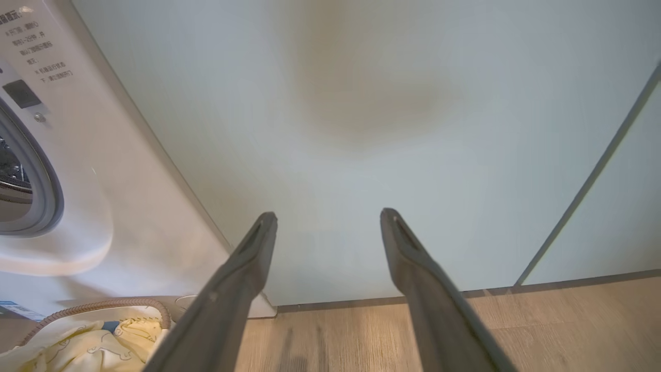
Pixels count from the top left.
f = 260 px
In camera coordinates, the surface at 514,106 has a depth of 20 centimeters.
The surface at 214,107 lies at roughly 20 centimeters from the camera.
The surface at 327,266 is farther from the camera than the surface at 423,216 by 7 centimeters.
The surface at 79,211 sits 30 centimeters from the camera.
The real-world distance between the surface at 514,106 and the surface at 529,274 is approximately 32 centimeters.
